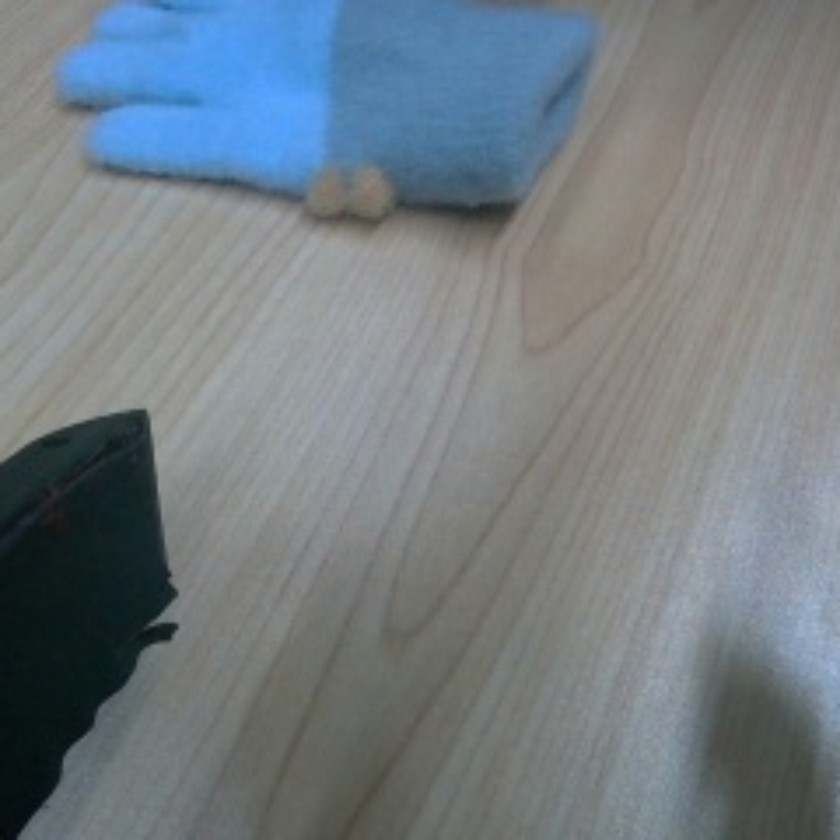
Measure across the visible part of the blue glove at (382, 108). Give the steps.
Real size ≈ 11.9 cm
Endpoints: (92, 108), (575, 108)
Size in the image = 575 - 92 = 483 px
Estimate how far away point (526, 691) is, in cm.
11.0
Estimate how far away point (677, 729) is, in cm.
10.6
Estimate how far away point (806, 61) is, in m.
0.191
